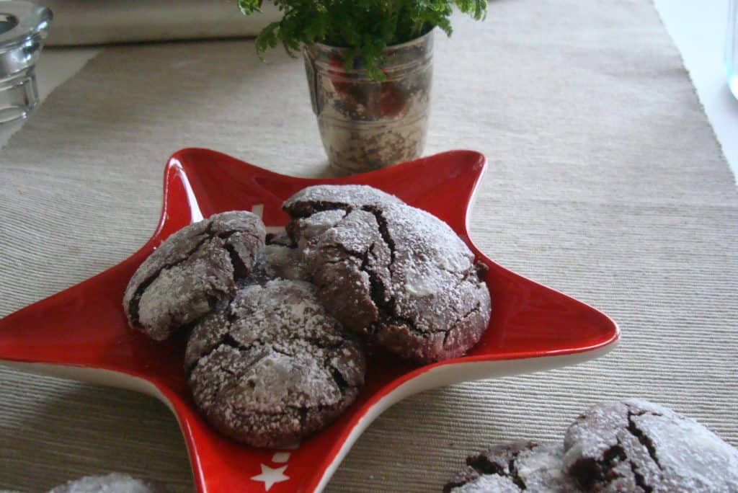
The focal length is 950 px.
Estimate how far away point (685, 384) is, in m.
0.30
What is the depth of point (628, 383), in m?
0.30
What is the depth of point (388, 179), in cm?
34.8
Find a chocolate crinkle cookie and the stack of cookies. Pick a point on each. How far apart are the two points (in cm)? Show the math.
Chocolate crinkle cookie: at (390, 271), depth ~ 28.0 cm
Stack of cookies: at (306, 306), depth ~ 27.7 cm
Difference across the image ~ 2.7 cm
Depth difference = 28.0 - 27.7 = 0.3 cm
Distance = sqrt(difference across the image**2 + depth difference**2) = sqrt(2.7**2 + 0.3**2) = 2.7 cm
